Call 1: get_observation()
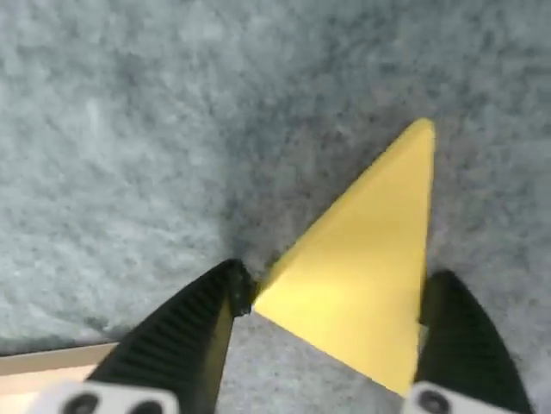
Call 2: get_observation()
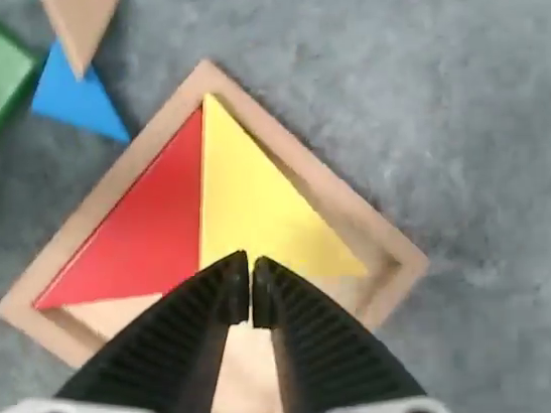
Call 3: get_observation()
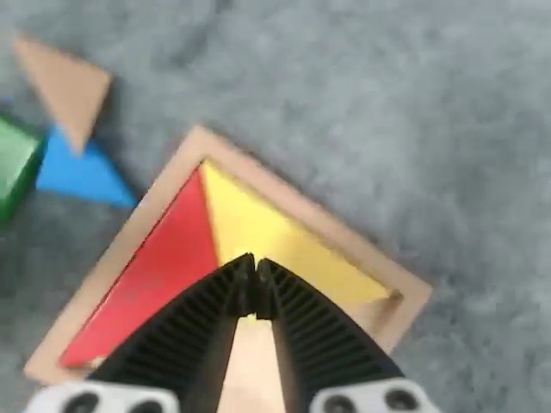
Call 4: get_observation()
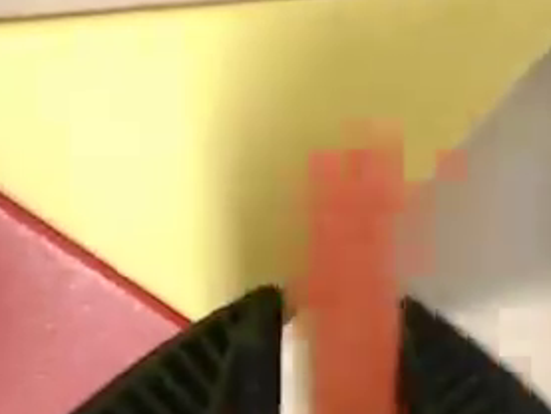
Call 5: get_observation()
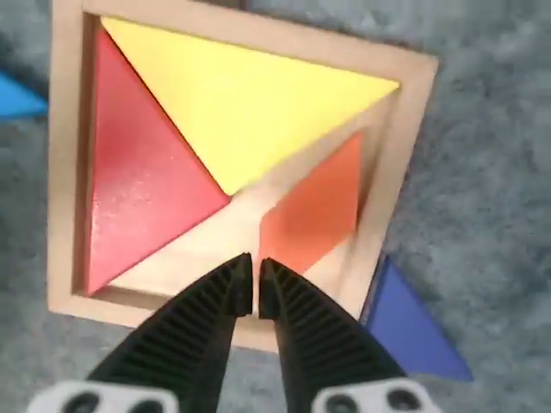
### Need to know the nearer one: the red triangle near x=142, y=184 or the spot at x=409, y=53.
That's the spot at x=409, y=53.

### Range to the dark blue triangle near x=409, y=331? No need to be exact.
15 cm or so.

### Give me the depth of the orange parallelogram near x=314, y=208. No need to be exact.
The orange parallelogram near x=314, y=208 sits about 14 cm away.

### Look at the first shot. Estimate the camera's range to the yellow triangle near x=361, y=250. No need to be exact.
Roughly 10 cm from the viewpoint.

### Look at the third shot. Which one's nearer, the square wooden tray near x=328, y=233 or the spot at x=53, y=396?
I'd say the spot at x=53, y=396.

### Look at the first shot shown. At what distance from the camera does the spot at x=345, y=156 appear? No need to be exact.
It's roughly 10 cm from the lens.

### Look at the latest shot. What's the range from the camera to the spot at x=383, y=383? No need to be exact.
Approximately 8 cm.

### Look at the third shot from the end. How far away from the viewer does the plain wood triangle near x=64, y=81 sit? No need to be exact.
It's about 15 cm away.

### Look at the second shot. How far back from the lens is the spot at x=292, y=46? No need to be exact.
Close to 18 cm.

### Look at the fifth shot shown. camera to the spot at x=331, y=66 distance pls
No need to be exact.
Maybe 13 cm.

